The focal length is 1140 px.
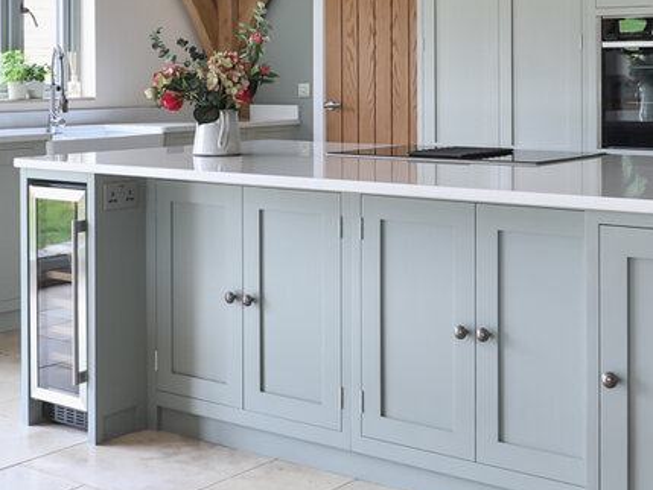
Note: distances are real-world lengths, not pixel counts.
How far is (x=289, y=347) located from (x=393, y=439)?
45 centimetres

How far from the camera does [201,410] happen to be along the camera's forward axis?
3.85 meters

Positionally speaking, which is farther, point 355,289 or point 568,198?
point 355,289

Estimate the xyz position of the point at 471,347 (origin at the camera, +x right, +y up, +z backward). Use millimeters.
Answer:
(398, -281, -3154)

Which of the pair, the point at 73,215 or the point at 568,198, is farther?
the point at 73,215

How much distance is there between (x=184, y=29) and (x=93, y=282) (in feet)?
12.6

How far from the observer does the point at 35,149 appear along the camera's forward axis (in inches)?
222

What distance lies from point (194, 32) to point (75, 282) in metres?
3.77

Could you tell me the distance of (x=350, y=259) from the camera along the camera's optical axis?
11.2 ft

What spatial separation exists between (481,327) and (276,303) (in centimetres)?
75

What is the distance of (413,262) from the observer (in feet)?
10.7

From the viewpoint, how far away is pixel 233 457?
373 centimetres

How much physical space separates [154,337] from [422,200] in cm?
123

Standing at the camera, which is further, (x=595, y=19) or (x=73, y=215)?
(x=595, y=19)

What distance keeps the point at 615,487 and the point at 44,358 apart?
6.96 ft

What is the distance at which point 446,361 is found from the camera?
10.6 ft

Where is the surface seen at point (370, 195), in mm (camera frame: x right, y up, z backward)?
(130, 146, -3336)

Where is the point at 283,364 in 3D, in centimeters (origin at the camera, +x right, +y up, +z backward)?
(-13, -37, -361)

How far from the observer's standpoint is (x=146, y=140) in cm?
610

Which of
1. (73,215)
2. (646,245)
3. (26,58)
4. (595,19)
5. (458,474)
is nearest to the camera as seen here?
(646,245)

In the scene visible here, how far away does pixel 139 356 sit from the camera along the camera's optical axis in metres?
3.99

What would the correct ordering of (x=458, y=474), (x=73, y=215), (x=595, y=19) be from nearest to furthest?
(x=458, y=474) → (x=73, y=215) → (x=595, y=19)

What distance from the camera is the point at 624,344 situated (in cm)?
272
